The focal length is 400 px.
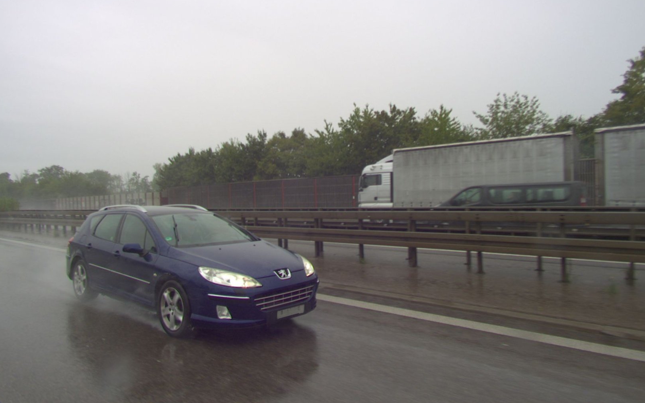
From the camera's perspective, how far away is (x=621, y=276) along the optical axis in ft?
21.3

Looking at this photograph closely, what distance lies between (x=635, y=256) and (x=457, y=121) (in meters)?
28.0

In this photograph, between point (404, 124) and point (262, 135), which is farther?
point (262, 135)

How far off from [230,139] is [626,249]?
43.3 m

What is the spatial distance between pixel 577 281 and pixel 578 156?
38.1ft

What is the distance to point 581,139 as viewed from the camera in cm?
1628

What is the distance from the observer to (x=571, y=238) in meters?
7.62

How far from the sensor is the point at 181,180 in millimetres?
51132

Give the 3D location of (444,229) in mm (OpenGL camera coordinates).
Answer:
(2652, -591, -8930)

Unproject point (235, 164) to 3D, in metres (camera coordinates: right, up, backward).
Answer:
(-10.00, 4.15, -44.58)

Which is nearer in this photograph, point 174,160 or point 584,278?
point 584,278

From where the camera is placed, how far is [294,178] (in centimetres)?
4074

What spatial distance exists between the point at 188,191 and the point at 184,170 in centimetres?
254

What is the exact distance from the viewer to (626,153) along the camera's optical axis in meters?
15.5

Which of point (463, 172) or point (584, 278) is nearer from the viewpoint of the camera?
point (584, 278)

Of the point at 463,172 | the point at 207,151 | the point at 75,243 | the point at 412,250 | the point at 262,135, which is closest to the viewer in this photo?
the point at 75,243

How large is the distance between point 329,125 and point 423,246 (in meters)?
30.0

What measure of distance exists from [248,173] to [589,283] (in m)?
38.4

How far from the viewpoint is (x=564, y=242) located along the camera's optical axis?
21.7 ft

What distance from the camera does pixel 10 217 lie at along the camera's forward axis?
28.7 metres

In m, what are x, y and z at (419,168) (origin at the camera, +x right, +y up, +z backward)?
(4.82, 1.59, -20.35)

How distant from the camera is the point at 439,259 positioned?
921 centimetres

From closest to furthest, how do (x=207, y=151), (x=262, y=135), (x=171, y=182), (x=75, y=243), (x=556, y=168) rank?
(x=75, y=243) < (x=556, y=168) < (x=262, y=135) < (x=207, y=151) < (x=171, y=182)
